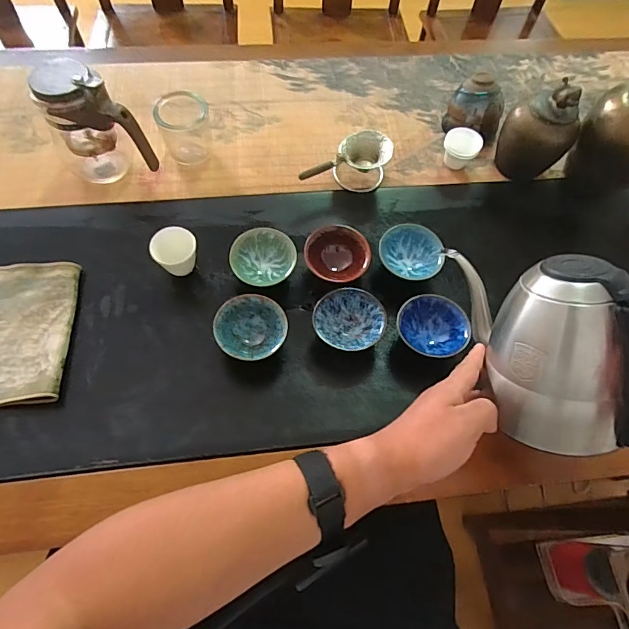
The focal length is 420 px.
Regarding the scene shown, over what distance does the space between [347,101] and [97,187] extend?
420 mm

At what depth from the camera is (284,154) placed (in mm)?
656

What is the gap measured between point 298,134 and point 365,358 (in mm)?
381

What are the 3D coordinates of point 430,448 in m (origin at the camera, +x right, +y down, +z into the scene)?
(0.091, 0.105, 0.333)

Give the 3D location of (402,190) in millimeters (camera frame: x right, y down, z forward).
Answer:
(132, -186, 634)

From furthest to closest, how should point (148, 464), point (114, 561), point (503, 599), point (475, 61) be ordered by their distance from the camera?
point (503, 599) > point (475, 61) > point (148, 464) > point (114, 561)

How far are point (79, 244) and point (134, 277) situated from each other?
101 mm

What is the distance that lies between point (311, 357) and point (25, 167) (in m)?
0.490

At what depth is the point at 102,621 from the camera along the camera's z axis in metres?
0.244

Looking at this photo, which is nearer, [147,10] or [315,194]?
[315,194]

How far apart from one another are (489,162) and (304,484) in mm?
582

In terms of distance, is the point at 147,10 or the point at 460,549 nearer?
the point at 460,549

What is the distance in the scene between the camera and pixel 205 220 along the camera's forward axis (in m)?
0.569

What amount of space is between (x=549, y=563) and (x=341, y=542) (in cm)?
89.7

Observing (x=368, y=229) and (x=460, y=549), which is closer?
(x=368, y=229)

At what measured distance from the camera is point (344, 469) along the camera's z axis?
12.84 inches

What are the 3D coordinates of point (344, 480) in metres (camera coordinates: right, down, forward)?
(0.023, 0.126, 0.324)

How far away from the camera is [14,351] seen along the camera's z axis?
1.638 ft

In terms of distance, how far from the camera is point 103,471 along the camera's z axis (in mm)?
433

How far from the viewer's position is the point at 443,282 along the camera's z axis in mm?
572

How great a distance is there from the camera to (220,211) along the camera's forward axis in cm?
58.7

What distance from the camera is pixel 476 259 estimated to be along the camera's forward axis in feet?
1.951

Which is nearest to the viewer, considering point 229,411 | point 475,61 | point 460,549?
point 229,411
